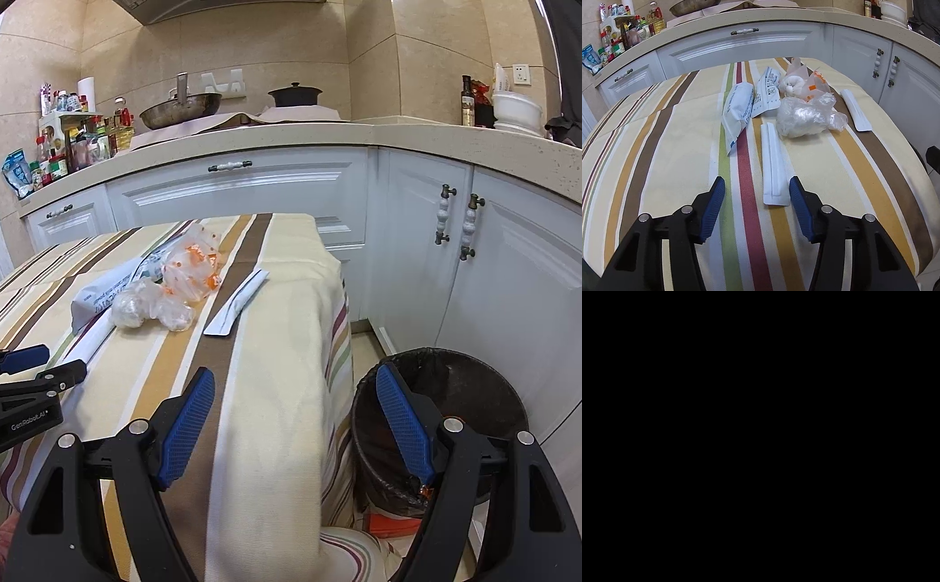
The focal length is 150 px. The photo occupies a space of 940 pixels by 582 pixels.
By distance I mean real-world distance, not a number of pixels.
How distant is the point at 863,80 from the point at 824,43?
0.30 meters

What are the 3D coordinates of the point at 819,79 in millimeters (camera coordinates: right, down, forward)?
(80, -89, 184)

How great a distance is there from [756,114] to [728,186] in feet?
0.32

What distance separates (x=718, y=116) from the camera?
0.671 feet

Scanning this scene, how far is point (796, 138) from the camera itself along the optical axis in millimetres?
163

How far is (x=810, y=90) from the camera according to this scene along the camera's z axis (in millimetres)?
172

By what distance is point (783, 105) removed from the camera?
0.523ft

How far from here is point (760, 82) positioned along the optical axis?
0.21m

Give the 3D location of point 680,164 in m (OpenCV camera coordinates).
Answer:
(-0.088, 0.022, 0.152)

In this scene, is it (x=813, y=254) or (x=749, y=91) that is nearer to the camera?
(x=813, y=254)

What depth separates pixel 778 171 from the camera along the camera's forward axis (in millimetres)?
131

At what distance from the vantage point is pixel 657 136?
0.630 feet

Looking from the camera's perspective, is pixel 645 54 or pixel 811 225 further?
pixel 645 54

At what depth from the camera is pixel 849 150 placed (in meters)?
0.14

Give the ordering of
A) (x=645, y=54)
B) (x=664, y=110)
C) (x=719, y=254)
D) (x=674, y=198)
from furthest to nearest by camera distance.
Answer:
1. (x=645, y=54)
2. (x=664, y=110)
3. (x=674, y=198)
4. (x=719, y=254)

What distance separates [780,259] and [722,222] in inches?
2.09

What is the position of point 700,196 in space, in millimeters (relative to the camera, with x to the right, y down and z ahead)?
(-39, 33, 89)

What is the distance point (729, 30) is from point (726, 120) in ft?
1.85

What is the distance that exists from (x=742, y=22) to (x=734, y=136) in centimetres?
59.0

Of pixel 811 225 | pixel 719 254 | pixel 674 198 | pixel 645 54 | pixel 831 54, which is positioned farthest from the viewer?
pixel 831 54

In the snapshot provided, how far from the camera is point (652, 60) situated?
0.45m

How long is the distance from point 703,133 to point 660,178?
7.6 cm
